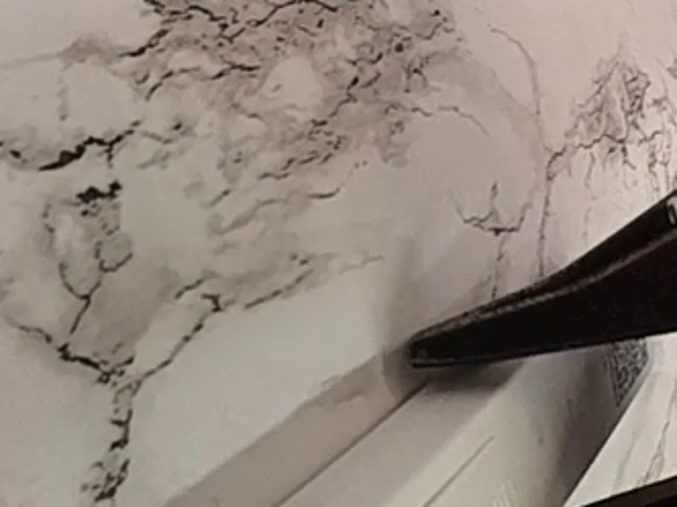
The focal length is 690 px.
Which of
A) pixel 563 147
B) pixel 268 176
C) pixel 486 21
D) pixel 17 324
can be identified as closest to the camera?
pixel 17 324

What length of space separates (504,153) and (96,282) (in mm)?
116

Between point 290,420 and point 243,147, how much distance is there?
0.148ft

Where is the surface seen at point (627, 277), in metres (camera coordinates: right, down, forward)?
(0.045, 0.003, 0.102)

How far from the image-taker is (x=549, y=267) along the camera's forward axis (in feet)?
0.60

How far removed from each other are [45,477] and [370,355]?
0.06 m

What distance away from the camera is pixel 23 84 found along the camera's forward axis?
0.09 metres

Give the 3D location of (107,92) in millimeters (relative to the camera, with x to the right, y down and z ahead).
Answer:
(-33, -24, 94)

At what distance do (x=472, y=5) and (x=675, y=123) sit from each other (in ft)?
0.60

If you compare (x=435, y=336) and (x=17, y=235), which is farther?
(x=435, y=336)

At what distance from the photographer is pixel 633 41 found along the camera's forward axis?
0.27m

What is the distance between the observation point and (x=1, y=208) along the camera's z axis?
0.08 meters

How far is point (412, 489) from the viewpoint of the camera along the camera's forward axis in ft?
0.32

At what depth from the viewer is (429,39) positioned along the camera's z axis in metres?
0.15

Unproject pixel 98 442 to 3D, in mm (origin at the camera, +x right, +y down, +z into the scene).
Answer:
(-32, 25, 85)

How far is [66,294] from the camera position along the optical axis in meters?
0.09

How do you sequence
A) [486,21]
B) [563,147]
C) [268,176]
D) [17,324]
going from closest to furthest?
[17,324] < [268,176] < [486,21] < [563,147]

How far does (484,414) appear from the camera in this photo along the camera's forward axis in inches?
4.41

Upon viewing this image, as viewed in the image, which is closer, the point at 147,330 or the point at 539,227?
the point at 147,330

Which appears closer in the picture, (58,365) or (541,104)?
(58,365)

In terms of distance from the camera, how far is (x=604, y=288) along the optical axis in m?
0.10

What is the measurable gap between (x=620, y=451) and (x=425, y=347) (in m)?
0.12

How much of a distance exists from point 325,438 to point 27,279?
0.06 m
